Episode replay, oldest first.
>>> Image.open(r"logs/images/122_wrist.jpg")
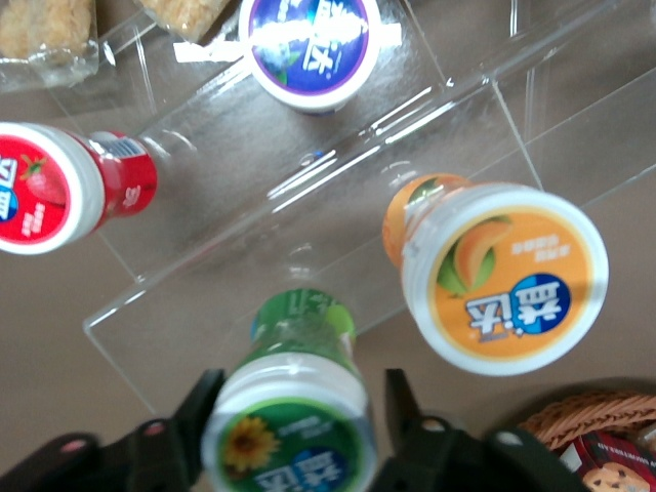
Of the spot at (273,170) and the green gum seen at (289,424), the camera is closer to the green gum seen at (289,424).
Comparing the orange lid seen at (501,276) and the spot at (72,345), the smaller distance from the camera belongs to the orange lid seen at (501,276).
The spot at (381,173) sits 18.4cm from the camera.
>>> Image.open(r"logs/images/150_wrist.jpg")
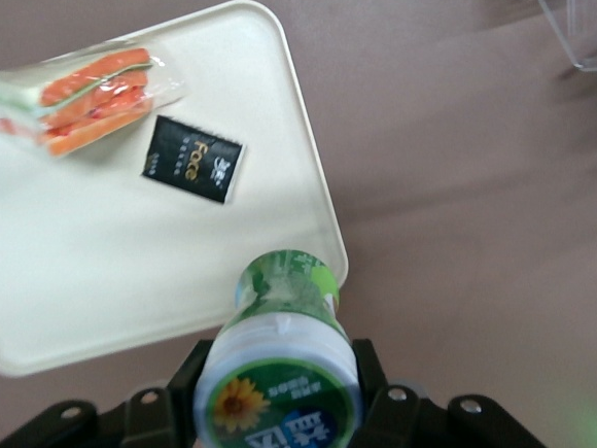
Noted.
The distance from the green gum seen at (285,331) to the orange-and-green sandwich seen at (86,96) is 25.0cm.
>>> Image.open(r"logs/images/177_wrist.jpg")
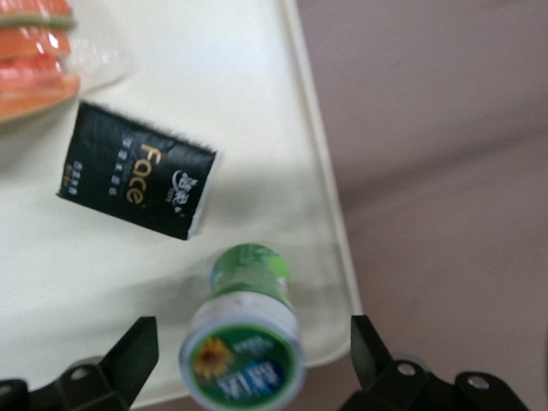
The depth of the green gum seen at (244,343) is 13.6cm.
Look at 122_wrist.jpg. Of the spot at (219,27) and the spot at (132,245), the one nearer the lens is the spot at (219,27).
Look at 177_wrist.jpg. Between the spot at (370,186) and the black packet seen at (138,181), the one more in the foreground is the black packet seen at (138,181).
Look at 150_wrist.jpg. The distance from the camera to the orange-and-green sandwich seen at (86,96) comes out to 28.1cm.
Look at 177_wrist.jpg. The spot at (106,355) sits 10.7cm from the camera.
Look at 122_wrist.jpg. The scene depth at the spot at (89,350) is 36.5cm.
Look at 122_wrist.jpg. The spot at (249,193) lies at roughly 33.0cm from the camera.
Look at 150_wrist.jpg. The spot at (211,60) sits 32.9cm from the camera.
